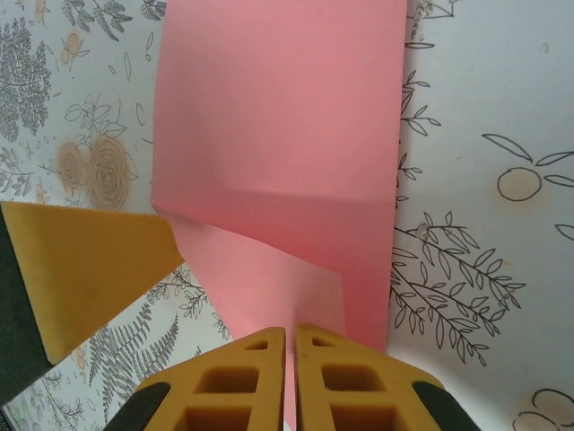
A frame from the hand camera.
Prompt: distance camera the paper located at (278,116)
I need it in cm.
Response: 11.4 cm

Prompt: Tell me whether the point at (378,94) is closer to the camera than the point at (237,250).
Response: yes

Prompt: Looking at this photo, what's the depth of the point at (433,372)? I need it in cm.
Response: 9.6 cm

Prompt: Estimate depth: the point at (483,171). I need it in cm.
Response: 8.5 cm

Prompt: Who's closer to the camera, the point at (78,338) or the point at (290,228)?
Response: the point at (78,338)

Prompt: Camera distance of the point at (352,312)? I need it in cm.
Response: 10.4 cm

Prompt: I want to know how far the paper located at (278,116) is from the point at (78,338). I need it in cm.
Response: 8.2 cm

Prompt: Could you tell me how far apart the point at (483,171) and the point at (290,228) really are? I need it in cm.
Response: 5.7 cm

